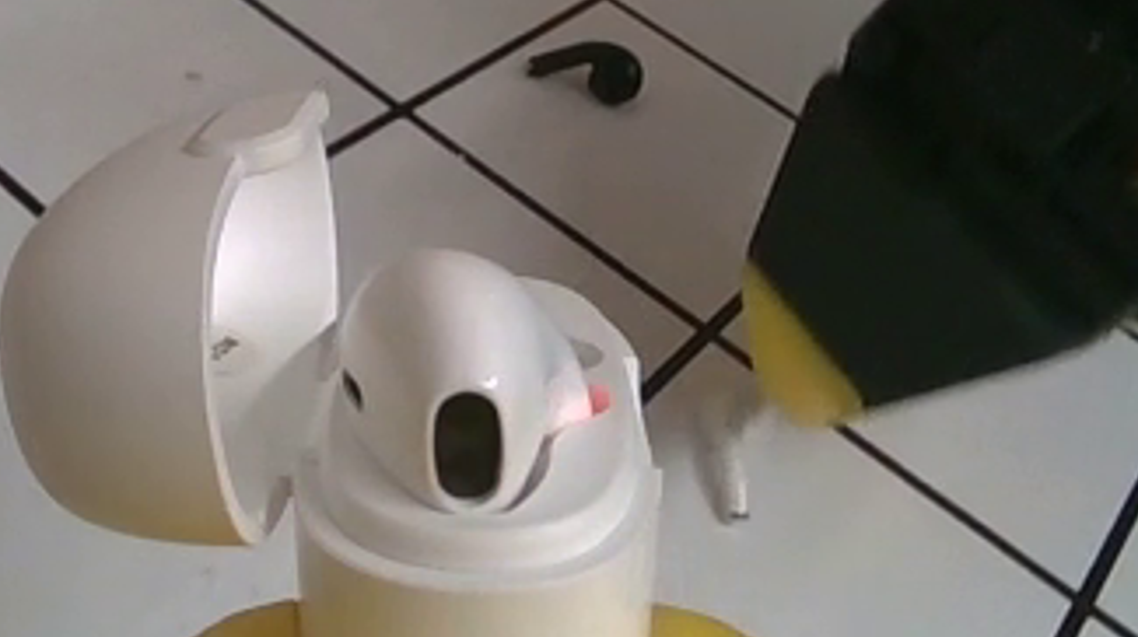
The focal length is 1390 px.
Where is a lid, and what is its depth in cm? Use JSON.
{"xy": [173, 288], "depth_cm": 7.6}
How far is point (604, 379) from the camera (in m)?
0.082
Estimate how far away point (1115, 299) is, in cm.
20.9
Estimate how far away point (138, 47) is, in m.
0.365
